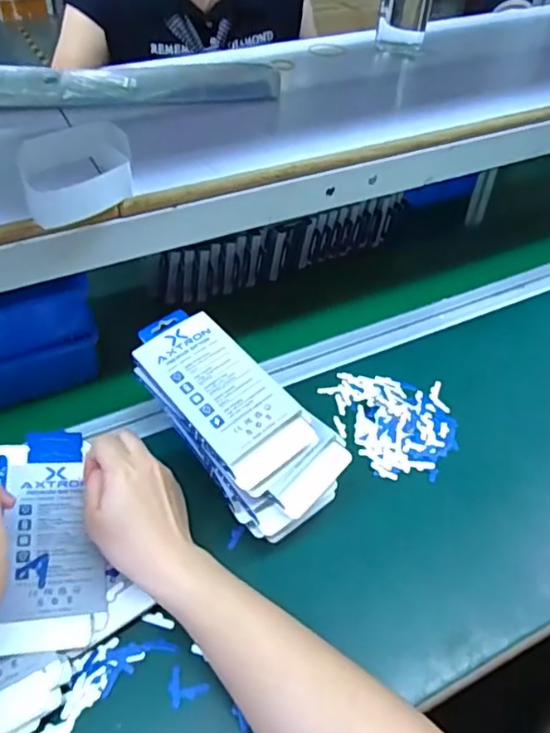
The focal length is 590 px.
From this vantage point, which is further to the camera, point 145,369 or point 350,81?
point 350,81

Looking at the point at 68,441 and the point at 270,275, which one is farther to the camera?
the point at 270,275

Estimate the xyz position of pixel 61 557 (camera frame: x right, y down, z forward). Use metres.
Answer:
(-0.167, 0.147, 0.463)

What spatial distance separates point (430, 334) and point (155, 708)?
1.528 ft

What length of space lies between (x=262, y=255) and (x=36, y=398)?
0.31 metres

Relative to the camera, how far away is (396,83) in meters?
0.70

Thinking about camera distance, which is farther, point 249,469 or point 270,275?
point 270,275

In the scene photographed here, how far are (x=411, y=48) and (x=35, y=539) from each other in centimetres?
66.4

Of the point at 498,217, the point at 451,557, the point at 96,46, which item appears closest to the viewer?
the point at 451,557

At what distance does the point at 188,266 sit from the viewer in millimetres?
671

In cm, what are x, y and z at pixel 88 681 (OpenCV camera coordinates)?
(-13.2, 22.0, 42.7)

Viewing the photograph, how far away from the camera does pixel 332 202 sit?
1.774ft

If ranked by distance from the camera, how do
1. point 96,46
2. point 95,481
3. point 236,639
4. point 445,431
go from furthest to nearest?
point 96,46
point 445,431
point 95,481
point 236,639

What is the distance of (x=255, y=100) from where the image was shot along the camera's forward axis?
589 millimetres

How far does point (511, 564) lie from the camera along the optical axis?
0.51 metres

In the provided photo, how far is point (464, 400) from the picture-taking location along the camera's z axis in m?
0.63

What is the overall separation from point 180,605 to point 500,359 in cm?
44.3

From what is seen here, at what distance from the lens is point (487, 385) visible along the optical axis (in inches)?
25.59

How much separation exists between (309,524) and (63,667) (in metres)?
0.22

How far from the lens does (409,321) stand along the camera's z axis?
2.336 ft

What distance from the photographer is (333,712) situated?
1.221ft

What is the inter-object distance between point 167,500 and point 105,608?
90mm

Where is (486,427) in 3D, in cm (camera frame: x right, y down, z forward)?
(21.0, 5.8, 61.2)
